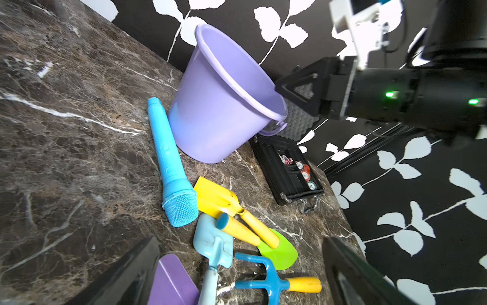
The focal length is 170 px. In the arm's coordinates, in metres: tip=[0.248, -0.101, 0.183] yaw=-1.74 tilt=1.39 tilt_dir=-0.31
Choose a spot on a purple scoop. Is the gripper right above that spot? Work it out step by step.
Purple scoop: at (175, 290)
Spot straight below the gripper: (136, 302)
Error right in the picture ≈ 0.035 m
Error up in the picture ≈ 0.012 m
Picture right, in the arm's axes = (cos(yaw), sin(yaw)) = (cos(-1.74), sin(-1.74)) = (-0.168, -0.986)
Picture up, in the arm's axes = (-sin(yaw), cos(yaw)) = (0.986, -0.168)
Move = error right * picture right + error up * picture up = 0.035 * (-0.168, -0.986) + 0.012 * (0.986, -0.168) = (0.006, -0.037) m
New position = tip + move = (0.248, -0.101) + (0.006, -0.037) = (0.254, -0.138) m
Length of the move = sqrt(0.006^2 + (-0.037)^2) = 0.037 m
Lined up (within 0.02 m)? 0.037 >= 0.02, so no
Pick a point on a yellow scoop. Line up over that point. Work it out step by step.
Yellow scoop: at (217, 199)
Spot straight below the gripper: (136, 302)
Error right in the picture ≈ 0.068 m
Error up in the picture ≈ 0.134 m
Picture right, in the arm's axes = (cos(yaw), sin(yaw)) = (cos(-1.74), sin(-1.74)) = (-0.168, -0.986)
Picture up, in the arm's axes = (-sin(yaw), cos(yaw)) = (0.986, -0.168)
Move = error right * picture right + error up * picture up = 0.068 * (-0.168, -0.986) + 0.134 * (0.986, -0.168) = (0.121, -0.090) m
New position = tip + move = (0.248, -0.101) + (0.121, -0.090) = (0.369, -0.191) m
Length of the move = sqrt(0.121^2 + (-0.090)^2) = 0.151 m
Lined up before moving (within 0.02 m)? 0.151 >= 0.02, so no
